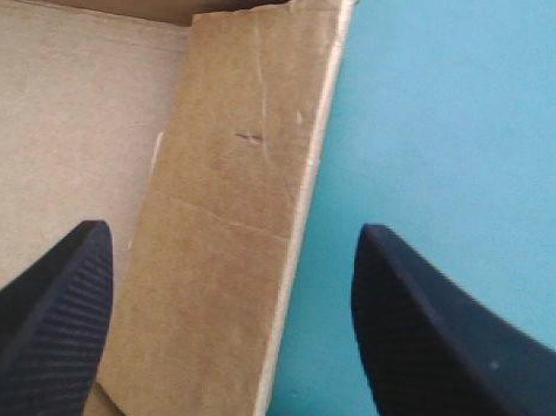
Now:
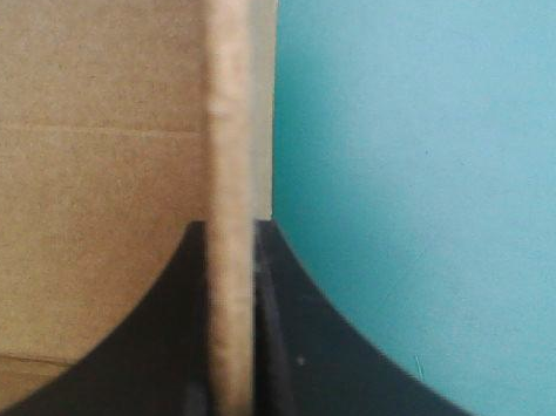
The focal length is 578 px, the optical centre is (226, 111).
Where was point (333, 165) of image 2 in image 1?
[331, 159]
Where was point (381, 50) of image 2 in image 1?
[393, 60]
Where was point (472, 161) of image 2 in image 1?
[459, 174]
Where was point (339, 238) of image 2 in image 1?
[326, 226]
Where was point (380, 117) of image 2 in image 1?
[382, 122]
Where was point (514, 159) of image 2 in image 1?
[498, 179]
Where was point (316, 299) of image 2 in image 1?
on the gripper
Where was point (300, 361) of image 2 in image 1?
on the gripper
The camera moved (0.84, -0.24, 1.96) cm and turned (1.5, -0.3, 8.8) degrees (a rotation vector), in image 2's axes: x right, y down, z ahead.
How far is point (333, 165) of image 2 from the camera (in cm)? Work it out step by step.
Same point in image 1: (331, 159)
Lens distortion: small
Corrected for the turn = (331, 159) rotated by (-1.5, 0.3, -8.8) degrees = (342, 157)
Parallax in x = 342 − 333 = 9 px, too small to triangulate
Depth ≈ 28.2 cm
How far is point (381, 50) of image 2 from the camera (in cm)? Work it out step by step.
Same point in image 1: (393, 60)
Lens distortion: small
Corrected for the turn = (393, 60) rotated by (-1.5, 0.3, -8.8) degrees = (387, 50)
Parallax in x = 387 − 381 = 6 px, too small to triangulate
Depth ≈ 28.4 cm
